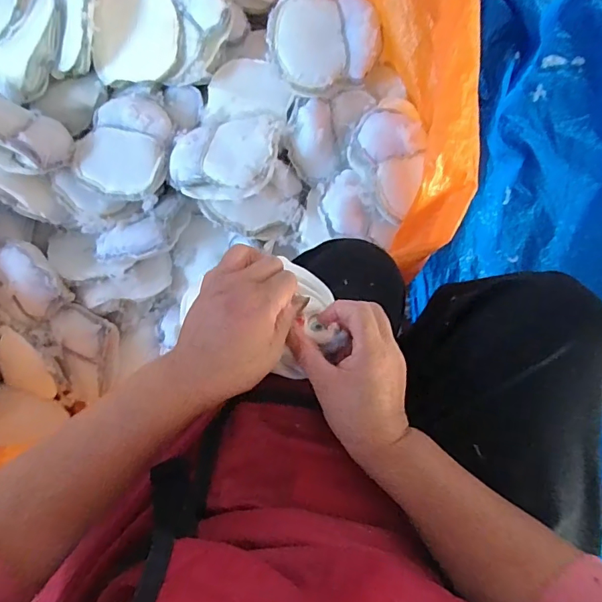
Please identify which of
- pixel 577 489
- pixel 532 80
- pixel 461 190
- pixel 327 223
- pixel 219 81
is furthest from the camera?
pixel 532 80

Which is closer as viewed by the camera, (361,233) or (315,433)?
(315,433)

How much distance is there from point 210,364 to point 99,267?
0.475 m

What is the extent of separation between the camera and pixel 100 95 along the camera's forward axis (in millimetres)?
745

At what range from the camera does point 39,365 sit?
71.0cm

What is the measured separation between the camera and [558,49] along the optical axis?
36.01 inches

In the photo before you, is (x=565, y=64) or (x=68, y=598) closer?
(x=68, y=598)

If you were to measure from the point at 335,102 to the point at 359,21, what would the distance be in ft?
0.382

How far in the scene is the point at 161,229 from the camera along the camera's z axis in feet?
2.296

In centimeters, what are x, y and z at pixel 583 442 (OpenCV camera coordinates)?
(23.4, 11.7, 38.9)

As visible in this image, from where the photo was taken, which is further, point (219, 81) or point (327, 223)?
point (219, 81)

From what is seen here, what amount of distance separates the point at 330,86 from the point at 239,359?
1.701ft

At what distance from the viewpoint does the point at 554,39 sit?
91.7 centimetres

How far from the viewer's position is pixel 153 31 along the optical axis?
718 mm

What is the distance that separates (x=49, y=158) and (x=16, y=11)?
24.2 cm

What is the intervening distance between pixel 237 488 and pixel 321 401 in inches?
3.72

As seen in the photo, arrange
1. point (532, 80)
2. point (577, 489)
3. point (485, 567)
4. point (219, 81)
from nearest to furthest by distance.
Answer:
point (485, 567) < point (577, 489) < point (219, 81) < point (532, 80)

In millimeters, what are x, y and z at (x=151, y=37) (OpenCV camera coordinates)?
(-238, -417, 721)

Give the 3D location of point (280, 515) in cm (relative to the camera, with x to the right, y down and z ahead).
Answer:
(-1.6, 16.1, 34.8)

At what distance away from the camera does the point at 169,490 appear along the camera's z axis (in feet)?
1.197

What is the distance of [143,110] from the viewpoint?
0.705 metres

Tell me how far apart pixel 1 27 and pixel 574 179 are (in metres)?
0.996

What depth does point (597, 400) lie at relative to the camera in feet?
1.285
